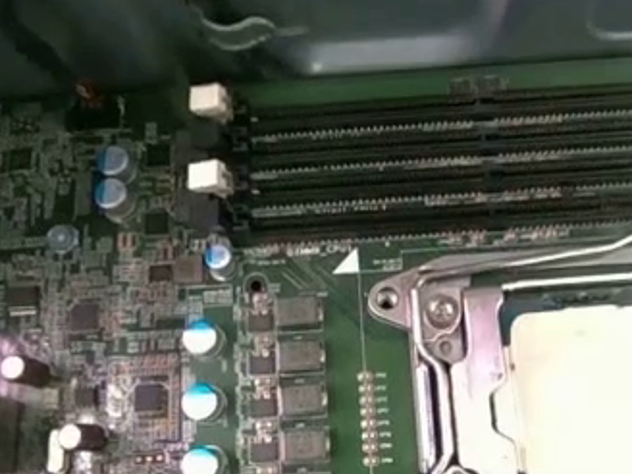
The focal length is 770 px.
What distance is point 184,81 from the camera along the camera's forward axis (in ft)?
0.689

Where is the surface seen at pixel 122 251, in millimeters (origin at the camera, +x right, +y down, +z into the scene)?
(-49, 4, 198)

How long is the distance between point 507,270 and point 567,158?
0.034 meters

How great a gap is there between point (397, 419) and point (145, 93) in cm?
11.0

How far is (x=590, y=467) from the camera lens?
0.166 meters

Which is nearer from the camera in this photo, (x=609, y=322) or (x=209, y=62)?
(x=609, y=322)

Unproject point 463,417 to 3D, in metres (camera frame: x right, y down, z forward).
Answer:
(0.034, 0.041, 0.174)

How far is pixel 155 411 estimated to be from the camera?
185 millimetres

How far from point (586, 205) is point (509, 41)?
48mm

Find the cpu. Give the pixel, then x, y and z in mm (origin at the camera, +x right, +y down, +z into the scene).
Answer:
(596, 403), at (64, 38, 170)

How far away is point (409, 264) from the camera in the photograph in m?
0.191

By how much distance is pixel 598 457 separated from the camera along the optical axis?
0.167 meters

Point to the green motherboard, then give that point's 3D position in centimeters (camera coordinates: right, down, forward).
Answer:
(318,336), at (0.1, 2.4, 18.7)

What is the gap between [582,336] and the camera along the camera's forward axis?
175mm

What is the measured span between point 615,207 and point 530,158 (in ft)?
0.080

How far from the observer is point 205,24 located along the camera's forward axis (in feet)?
0.610

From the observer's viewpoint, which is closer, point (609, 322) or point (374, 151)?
point (609, 322)

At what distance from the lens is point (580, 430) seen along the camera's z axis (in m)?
0.169
